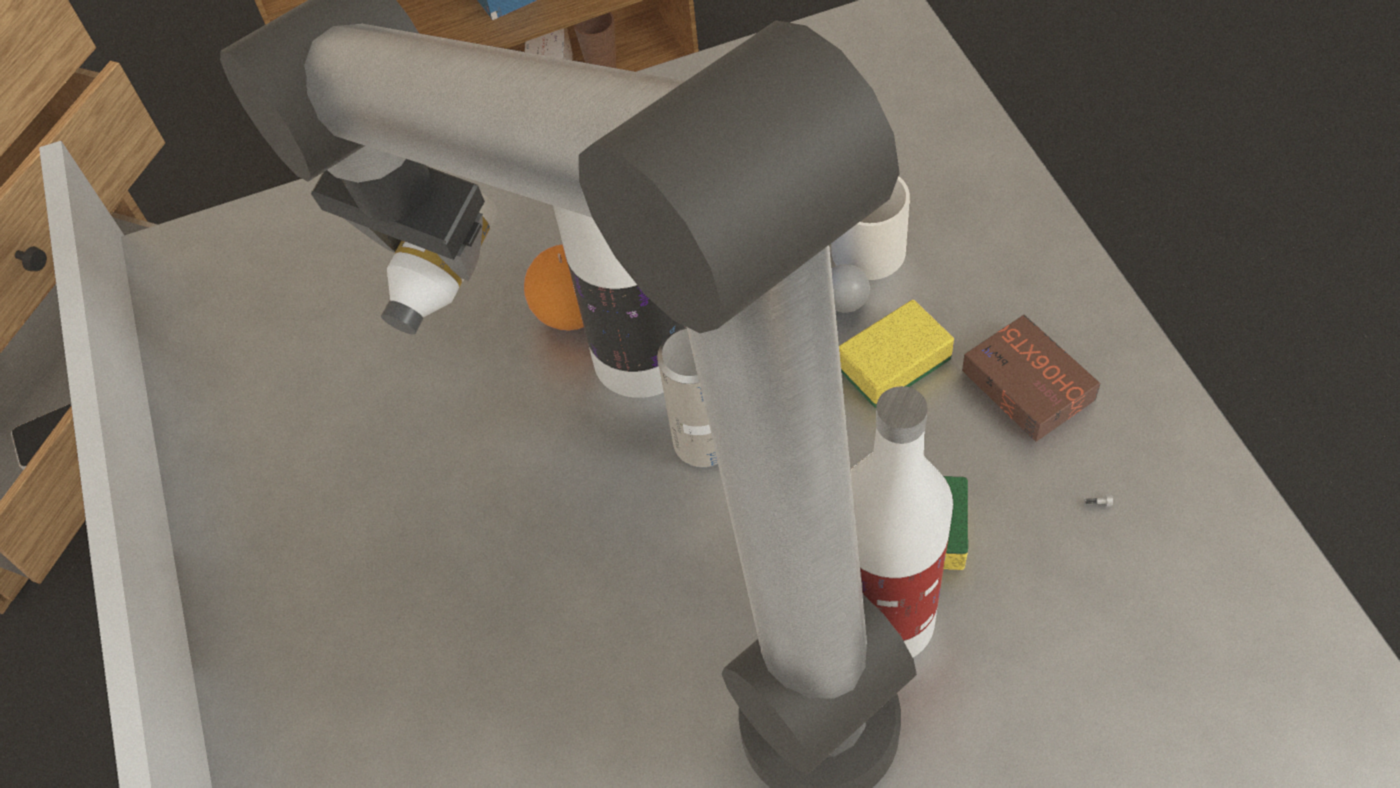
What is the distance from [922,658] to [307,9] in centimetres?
63.0

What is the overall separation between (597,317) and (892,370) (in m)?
0.252

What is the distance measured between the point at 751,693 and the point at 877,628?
0.093 metres

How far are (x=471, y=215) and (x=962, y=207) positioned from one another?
511mm

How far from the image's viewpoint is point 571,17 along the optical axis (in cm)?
210.2

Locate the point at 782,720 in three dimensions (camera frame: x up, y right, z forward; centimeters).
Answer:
(-20.8, 5.3, 86.8)

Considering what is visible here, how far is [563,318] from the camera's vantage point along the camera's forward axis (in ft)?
3.904

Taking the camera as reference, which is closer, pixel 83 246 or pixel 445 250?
pixel 445 250

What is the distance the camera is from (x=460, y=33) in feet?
6.896

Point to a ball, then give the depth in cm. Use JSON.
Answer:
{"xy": [849, 287], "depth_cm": 118.6}

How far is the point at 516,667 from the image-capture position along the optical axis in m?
1.056

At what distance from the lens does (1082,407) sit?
1139 mm

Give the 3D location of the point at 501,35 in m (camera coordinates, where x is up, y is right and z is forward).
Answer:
(0.552, -0.305, 2.092)

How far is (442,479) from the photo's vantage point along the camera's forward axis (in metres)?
1.156

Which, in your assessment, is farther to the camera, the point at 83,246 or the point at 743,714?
the point at 83,246

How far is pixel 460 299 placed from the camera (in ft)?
4.144

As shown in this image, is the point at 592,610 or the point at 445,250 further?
the point at 592,610

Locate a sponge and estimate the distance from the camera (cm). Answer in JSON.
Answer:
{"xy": [895, 351], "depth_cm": 115.3}

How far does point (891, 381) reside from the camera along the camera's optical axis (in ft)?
3.741
